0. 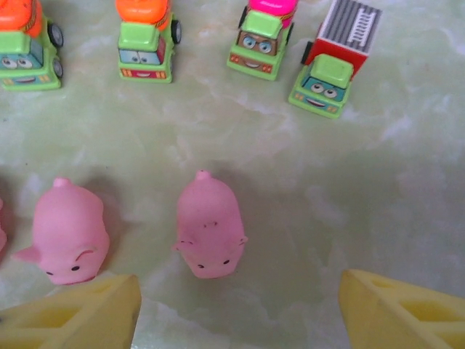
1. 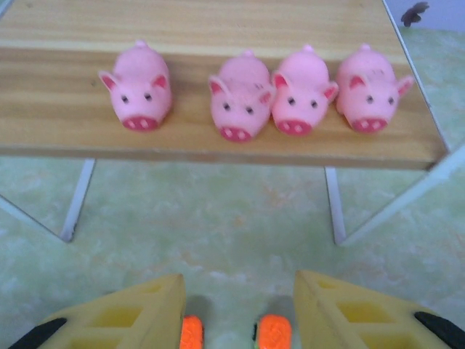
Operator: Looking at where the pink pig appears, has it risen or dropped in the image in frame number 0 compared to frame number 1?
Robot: Dropped
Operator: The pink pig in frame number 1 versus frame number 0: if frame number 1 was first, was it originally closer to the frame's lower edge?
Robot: No
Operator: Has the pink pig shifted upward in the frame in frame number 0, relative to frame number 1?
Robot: No
